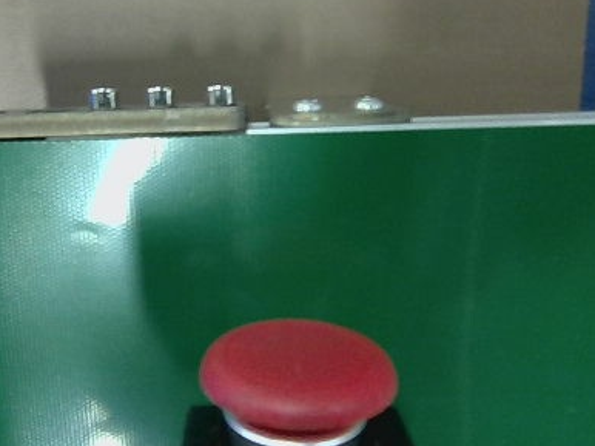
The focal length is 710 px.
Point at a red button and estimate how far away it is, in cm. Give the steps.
Pixel: (296, 378)
Endpoints: (201, 379), (396, 379)
Apparent span = 396 - 201 = 195 px
Real span: about 4.0 cm
Depth = focal length * real span / apparent span = 710 * 4.0 / 195 = 14.6 cm
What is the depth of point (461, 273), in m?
0.176
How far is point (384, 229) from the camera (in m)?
0.174
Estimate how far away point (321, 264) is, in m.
0.176
